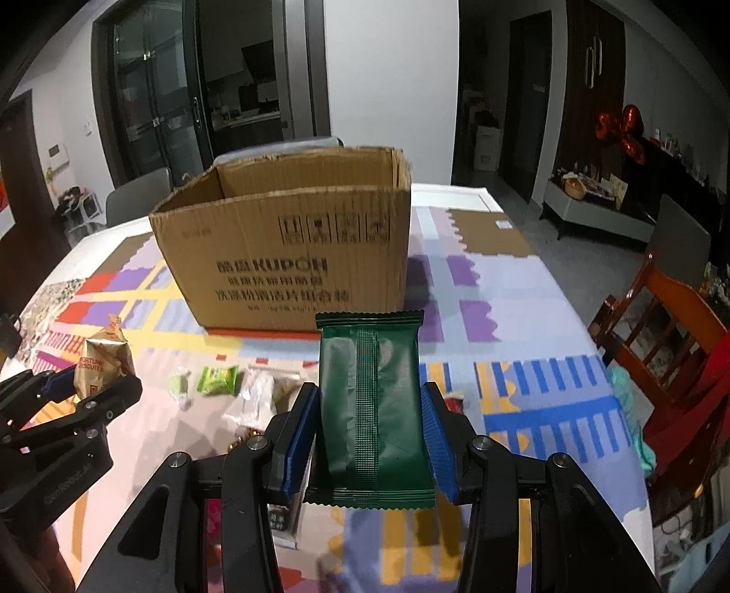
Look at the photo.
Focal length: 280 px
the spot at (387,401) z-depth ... 11.0 centimeters
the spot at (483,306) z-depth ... 30.9 centimeters
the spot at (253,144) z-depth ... 277.3 centimeters
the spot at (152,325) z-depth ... 30.2 centimeters
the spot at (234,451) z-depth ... 6.5 centimeters
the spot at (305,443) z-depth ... 8.3 centimeters
